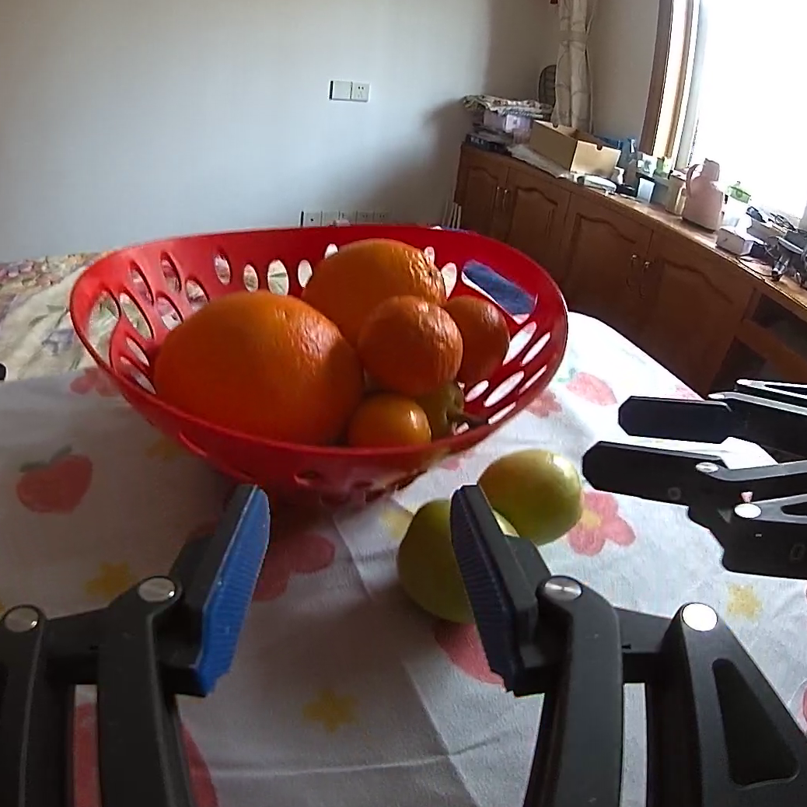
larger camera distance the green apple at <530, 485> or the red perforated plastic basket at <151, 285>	the red perforated plastic basket
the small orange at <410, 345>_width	4.5 cm
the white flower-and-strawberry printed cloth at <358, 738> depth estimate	13.9 cm
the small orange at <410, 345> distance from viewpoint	19.3 cm
